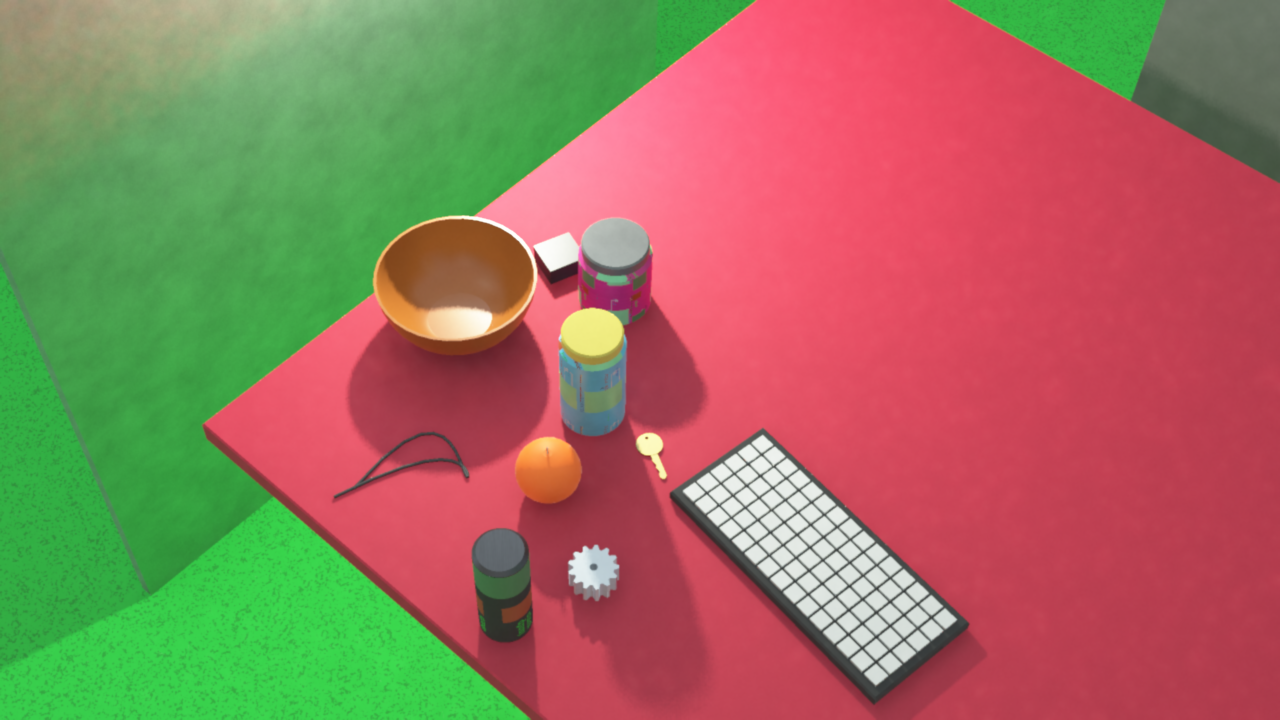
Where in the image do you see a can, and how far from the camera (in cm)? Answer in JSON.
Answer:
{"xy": [503, 584], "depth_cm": 152.0}

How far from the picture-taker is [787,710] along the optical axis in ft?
5.17

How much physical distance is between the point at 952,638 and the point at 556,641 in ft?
1.27

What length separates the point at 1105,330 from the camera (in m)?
1.87

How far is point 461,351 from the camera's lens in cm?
177.0

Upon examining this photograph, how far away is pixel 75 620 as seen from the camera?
2455 millimetres

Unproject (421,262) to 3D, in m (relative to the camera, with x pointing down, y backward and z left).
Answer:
(-0.110, -1.865, 0.246)

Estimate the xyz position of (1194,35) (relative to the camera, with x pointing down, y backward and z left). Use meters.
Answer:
(-0.513, -2.621, -0.877)

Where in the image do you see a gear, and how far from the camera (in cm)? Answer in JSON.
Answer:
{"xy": [593, 573], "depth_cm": 163.7}

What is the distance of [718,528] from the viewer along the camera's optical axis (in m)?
1.68

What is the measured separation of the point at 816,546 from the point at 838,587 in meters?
0.05

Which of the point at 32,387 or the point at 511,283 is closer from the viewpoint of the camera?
the point at 511,283

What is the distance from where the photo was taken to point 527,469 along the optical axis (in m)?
1.67

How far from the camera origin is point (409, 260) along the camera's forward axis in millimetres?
1855

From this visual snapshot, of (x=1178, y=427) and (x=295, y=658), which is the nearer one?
(x=1178, y=427)

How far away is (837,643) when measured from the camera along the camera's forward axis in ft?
5.27

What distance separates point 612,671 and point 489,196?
1.16 m

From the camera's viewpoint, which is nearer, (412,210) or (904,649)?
(904,649)

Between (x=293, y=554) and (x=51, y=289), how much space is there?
2.327 feet
